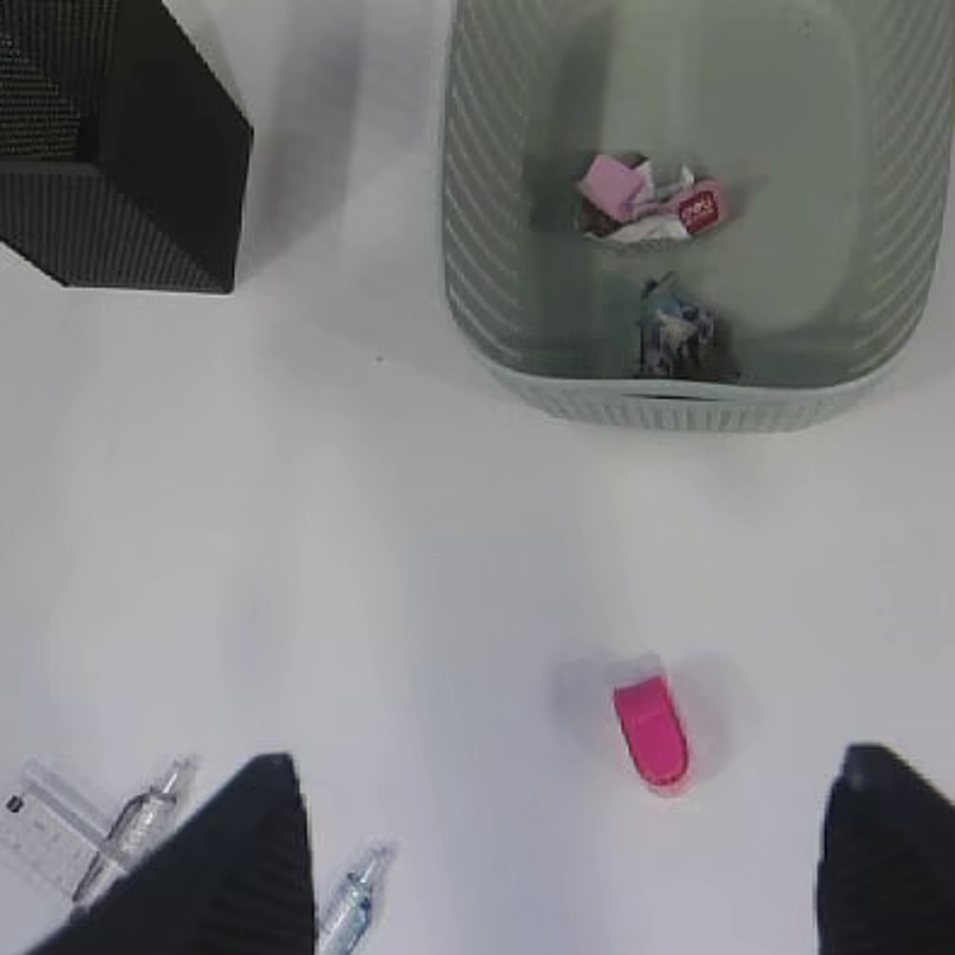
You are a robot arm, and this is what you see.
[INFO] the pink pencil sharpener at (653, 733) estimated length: 0.039 m
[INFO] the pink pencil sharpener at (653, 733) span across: 0.019 m
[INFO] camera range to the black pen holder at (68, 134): 0.472 m
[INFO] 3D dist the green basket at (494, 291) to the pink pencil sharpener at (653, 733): 0.167 m
